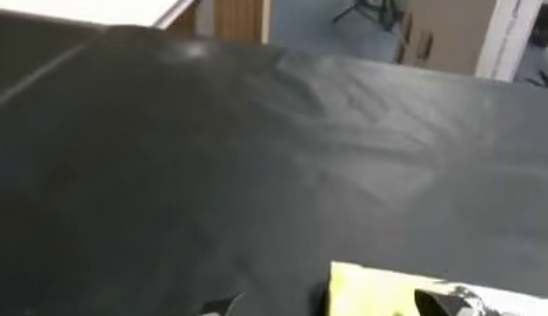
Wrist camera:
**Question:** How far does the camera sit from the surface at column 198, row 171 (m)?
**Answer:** The surface at column 198, row 171 sits about 0.336 m away.

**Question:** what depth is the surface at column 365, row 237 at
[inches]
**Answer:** Approximately 11.4 in.

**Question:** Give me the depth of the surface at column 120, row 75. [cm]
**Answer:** Estimated at 45.2 cm.

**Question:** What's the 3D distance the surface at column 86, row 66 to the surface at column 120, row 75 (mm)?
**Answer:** Roughly 38 mm in a straight line.

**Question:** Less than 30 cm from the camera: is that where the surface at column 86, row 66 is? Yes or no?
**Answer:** no

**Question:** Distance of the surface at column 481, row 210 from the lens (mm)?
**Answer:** The camera is 322 mm from the surface at column 481, row 210.

